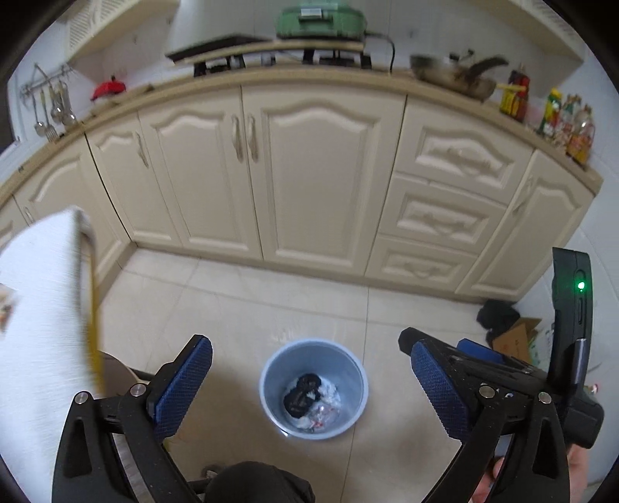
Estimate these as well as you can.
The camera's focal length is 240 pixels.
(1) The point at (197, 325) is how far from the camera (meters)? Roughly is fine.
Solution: The depth is 0.83 meters.
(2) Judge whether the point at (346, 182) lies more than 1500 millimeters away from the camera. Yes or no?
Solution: No
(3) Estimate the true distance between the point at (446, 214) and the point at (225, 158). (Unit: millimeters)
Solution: It comes to 627 millimeters.
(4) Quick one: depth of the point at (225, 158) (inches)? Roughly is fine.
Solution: Around 24 inches.
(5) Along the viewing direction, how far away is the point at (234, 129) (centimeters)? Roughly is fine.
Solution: Roughly 54 centimeters from the viewpoint.
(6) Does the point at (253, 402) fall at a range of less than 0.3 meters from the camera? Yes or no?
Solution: No
